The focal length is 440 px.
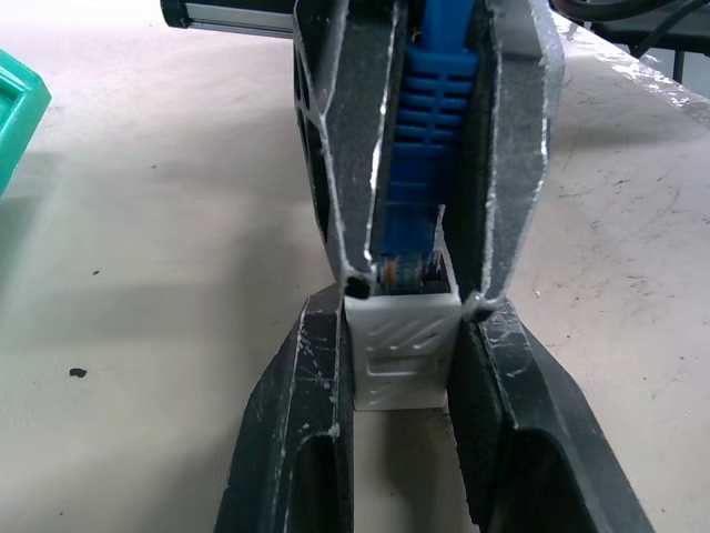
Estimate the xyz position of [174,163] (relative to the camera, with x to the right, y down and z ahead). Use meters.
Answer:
(-0.064, -0.037, 0.153)

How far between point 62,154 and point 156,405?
11.7 cm

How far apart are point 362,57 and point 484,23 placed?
2.1 cm

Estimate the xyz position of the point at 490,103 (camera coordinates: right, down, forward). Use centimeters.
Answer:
(1.9, -2.3, 6.2)

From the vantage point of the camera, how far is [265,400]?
0.209ft

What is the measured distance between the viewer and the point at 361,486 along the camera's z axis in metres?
0.080

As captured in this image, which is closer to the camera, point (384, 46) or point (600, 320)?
point (384, 46)

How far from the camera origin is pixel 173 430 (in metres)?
0.087

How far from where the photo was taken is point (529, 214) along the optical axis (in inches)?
2.40

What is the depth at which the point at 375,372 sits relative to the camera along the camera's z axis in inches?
3.17

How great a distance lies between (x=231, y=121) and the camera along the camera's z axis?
0.176m

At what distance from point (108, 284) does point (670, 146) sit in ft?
0.627

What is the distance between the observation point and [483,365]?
0.216ft

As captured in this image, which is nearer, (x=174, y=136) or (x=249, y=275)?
(x=249, y=275)

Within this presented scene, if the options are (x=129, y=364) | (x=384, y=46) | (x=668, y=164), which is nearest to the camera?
(x=384, y=46)

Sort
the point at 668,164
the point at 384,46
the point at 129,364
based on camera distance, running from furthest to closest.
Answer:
the point at 668,164, the point at 129,364, the point at 384,46

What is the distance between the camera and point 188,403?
0.091 meters

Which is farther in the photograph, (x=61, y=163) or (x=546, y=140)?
(x=61, y=163)

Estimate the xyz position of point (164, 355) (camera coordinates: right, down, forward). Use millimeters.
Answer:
(-43, 20, 99)

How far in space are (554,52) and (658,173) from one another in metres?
0.107

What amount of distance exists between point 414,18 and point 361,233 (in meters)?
0.036

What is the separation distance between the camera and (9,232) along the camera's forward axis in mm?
127

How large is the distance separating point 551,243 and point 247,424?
0.096 metres
